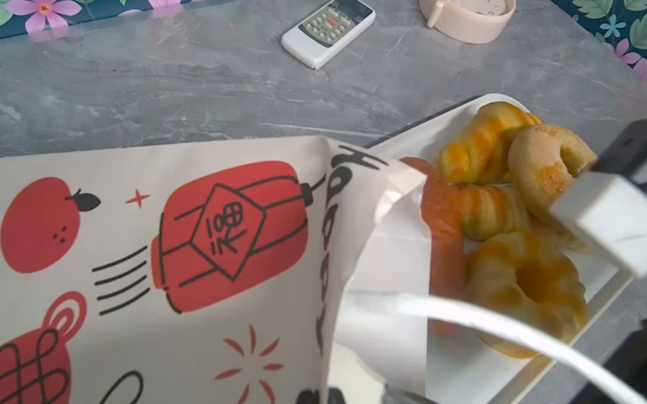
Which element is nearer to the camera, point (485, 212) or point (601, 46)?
point (485, 212)

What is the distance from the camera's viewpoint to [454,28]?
0.509 meters

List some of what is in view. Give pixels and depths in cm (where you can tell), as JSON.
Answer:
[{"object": "white remote", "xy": [327, 30], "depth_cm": 45.0}, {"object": "cream alarm clock", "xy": [466, 0], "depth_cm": 51.1}, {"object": "tray", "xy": [472, 367]}]

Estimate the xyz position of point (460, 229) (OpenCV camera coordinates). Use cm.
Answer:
(11.0, 2.1, 31.8)

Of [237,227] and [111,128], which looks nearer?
[237,227]

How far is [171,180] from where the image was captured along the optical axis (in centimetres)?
20.4

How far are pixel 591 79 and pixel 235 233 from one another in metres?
0.568

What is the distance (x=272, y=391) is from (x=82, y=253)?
12.0 cm

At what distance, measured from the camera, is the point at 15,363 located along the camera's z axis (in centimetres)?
17.6

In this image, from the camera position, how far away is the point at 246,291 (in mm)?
164

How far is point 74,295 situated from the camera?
185 mm

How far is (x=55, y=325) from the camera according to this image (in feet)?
0.592

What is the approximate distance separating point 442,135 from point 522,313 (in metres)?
0.199

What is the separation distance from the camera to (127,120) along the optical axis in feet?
1.167

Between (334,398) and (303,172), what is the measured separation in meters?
0.110

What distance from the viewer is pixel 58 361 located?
0.566 feet

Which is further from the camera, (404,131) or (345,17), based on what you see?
(345,17)

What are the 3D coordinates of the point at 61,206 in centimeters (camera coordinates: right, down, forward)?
(-13.9, 0.2, 20.9)
